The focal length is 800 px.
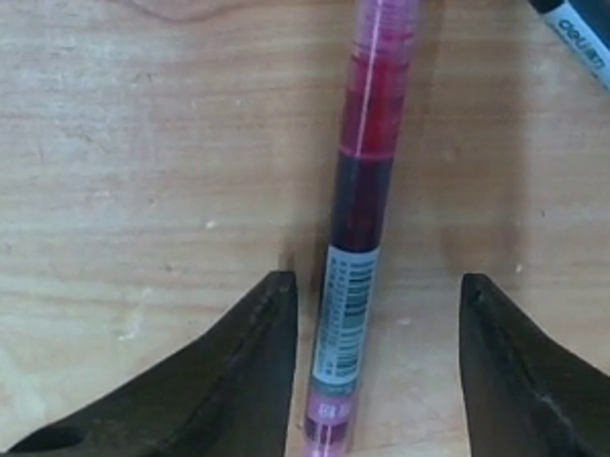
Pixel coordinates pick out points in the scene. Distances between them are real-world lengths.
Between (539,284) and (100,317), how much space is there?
85 mm

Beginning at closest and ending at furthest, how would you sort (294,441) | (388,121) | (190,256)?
(388,121) → (190,256) → (294,441)

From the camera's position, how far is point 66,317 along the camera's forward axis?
0.16 metres

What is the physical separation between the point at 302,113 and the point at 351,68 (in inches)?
0.56

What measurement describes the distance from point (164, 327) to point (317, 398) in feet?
0.11

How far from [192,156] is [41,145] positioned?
2.6 centimetres

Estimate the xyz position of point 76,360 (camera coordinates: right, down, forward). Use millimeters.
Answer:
(-45, 26, 165)

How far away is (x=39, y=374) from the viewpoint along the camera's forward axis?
0.549 feet

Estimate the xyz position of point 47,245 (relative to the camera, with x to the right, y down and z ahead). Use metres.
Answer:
(-0.047, 0.003, 0.152)

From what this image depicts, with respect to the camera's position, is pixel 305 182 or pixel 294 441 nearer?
pixel 305 182

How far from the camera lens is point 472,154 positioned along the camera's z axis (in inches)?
5.46

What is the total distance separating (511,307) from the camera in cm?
12.2

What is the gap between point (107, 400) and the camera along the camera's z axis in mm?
91

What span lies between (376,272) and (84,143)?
0.06 m

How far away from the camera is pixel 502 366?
98mm

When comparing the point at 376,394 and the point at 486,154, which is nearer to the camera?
the point at 486,154

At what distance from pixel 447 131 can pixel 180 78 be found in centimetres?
4.6

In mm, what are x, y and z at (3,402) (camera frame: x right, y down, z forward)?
(-62, 36, 172)

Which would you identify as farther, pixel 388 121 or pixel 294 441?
pixel 294 441

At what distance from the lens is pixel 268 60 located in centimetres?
13.2

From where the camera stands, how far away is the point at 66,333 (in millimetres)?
162

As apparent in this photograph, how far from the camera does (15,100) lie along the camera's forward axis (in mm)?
138

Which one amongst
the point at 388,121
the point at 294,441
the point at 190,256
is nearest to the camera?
the point at 388,121
